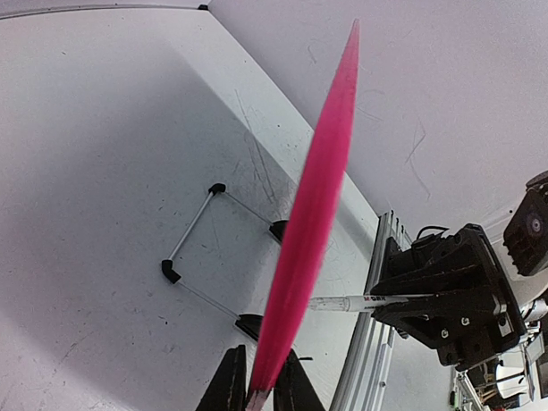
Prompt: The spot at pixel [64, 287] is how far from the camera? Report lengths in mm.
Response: 211 mm

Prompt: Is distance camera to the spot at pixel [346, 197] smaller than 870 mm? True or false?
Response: true

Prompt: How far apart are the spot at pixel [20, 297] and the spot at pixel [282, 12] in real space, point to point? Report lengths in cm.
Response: 75.4 cm

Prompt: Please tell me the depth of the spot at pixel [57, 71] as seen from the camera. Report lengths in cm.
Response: 28.7 cm

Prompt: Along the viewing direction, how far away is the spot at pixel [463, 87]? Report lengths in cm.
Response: 56.3 cm

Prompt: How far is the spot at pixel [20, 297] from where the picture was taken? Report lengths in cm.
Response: 17.8 cm

